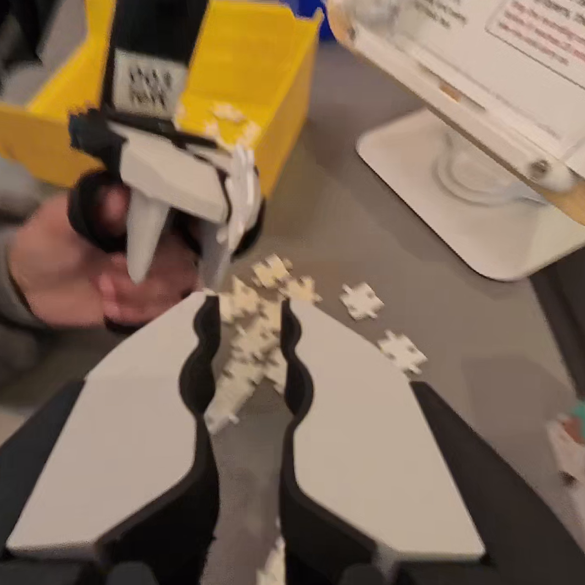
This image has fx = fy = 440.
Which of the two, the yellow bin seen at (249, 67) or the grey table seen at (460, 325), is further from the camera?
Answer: the yellow bin
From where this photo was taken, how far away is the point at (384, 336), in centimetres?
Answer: 38.0 centimeters
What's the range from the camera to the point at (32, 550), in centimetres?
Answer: 5.5 centimeters
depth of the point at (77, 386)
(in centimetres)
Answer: 8.5 centimeters
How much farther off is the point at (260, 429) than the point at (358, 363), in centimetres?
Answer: 23.3 centimeters
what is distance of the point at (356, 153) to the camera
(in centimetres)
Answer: 51.3 centimeters
